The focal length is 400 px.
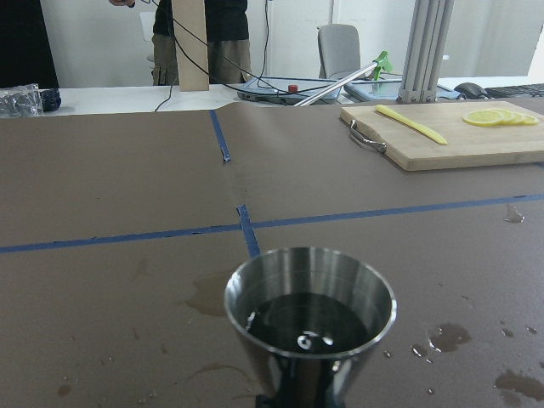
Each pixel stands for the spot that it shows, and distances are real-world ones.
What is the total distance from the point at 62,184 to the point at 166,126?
0.734 feet

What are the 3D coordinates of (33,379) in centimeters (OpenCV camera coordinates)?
(-13.8, 10.0, 22.6)

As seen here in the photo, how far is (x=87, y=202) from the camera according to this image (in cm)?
40.7

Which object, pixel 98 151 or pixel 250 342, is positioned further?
pixel 98 151

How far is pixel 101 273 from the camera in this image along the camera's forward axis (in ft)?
1.017

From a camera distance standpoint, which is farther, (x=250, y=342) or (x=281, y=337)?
(x=281, y=337)

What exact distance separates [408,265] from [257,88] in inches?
37.78

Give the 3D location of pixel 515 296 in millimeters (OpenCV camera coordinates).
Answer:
(182, 67, 295)

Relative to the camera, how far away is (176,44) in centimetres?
119.4

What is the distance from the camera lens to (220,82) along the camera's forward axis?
5.420ft

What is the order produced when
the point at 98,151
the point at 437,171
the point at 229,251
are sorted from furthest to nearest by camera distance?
the point at 98,151, the point at 437,171, the point at 229,251

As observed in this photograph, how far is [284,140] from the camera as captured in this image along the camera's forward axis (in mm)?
580

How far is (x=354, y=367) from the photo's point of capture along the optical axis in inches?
6.27

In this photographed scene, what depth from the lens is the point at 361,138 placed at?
0.566 m

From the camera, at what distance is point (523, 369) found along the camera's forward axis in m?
0.237

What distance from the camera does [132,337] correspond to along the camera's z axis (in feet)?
0.832

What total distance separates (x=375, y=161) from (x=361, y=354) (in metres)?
0.394

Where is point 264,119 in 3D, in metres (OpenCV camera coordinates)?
(-0.013, -0.148, 0.672)

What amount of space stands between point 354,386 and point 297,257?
8.7cm

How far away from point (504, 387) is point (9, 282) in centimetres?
34.4

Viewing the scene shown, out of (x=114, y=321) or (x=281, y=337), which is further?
(x=114, y=321)

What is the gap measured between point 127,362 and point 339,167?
34.2cm

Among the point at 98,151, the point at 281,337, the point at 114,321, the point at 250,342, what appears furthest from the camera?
the point at 98,151
